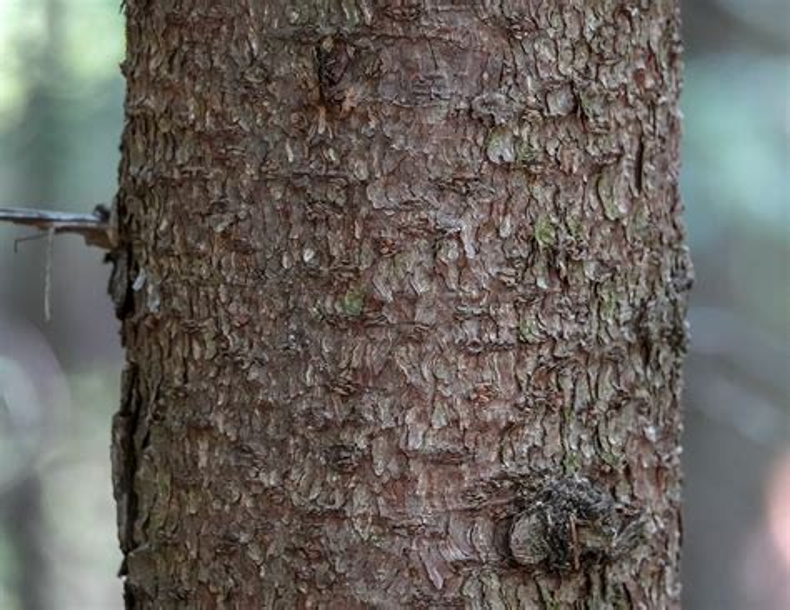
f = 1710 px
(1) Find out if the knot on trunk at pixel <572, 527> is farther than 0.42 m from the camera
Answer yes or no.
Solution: yes
